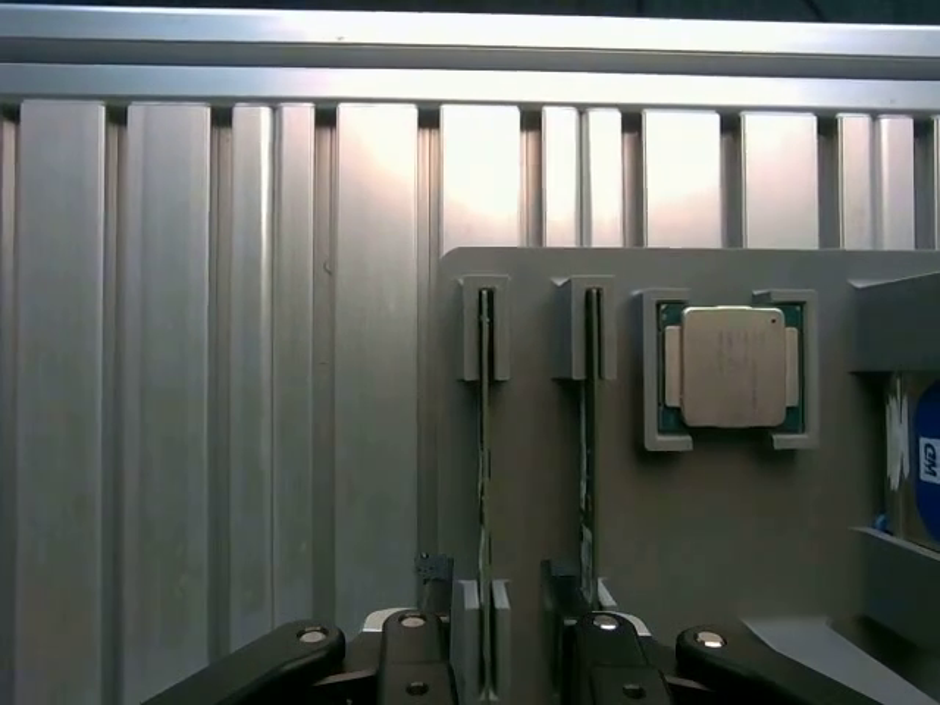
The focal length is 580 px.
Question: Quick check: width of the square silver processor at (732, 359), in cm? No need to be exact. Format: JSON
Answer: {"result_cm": 4}

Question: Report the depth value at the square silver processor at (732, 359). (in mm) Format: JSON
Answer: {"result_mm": 204}

